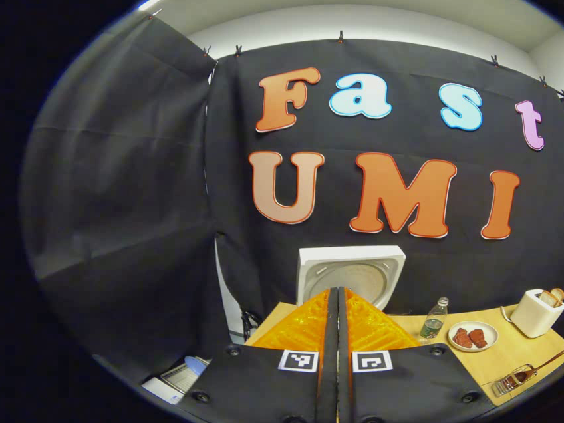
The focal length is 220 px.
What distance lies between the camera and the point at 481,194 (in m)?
0.492

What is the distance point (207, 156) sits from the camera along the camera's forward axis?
91.3 centimetres

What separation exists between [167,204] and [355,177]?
2.272 ft

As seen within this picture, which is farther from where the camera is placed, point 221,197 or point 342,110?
point 221,197

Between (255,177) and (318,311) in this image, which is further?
(255,177)

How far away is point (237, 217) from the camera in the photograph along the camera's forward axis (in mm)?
951

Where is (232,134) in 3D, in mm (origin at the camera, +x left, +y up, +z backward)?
(239, 384, -886)

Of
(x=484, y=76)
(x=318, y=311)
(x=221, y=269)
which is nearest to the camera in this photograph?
(x=318, y=311)

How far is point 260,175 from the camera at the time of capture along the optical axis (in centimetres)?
85.2

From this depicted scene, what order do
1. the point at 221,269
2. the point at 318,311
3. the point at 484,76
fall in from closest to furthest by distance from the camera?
the point at 318,311
the point at 484,76
the point at 221,269

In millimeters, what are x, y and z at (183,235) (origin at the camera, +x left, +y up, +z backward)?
(404, -108, -792)

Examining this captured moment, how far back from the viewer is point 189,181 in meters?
0.833

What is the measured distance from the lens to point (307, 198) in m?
0.776

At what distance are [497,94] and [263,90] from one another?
999mm

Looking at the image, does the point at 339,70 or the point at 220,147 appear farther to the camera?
the point at 220,147

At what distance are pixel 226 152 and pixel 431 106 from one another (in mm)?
865

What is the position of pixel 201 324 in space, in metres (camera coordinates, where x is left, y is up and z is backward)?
(0.430, -0.608, -0.851)

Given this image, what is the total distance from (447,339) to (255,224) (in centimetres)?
91.6

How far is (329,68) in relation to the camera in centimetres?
65.9

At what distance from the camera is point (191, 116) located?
79.7 cm

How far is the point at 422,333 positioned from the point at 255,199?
33.11 inches

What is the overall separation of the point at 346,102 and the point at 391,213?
1.597ft

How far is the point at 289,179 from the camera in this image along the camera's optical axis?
79.9cm
